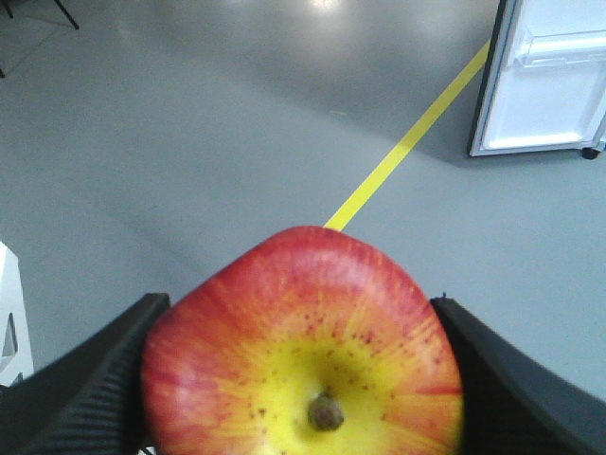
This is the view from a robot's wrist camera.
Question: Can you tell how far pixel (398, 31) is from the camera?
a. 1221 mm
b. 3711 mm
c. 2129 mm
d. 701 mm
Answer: c. 2129 mm

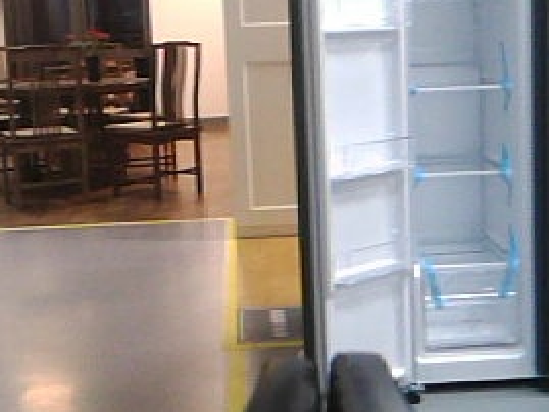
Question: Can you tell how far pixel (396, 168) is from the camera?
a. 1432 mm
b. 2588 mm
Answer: b. 2588 mm

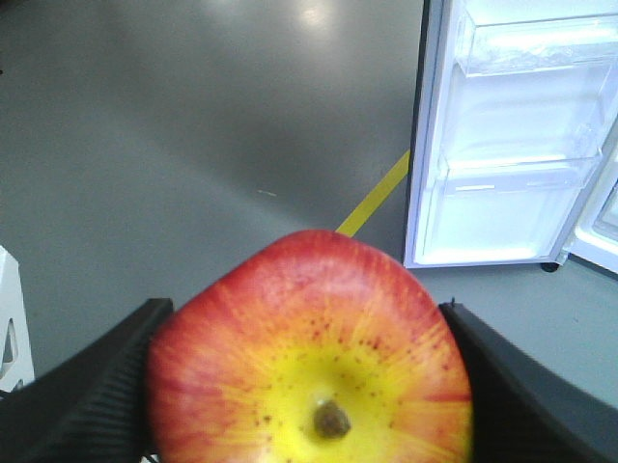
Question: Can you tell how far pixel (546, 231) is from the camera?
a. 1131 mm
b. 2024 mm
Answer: a. 1131 mm

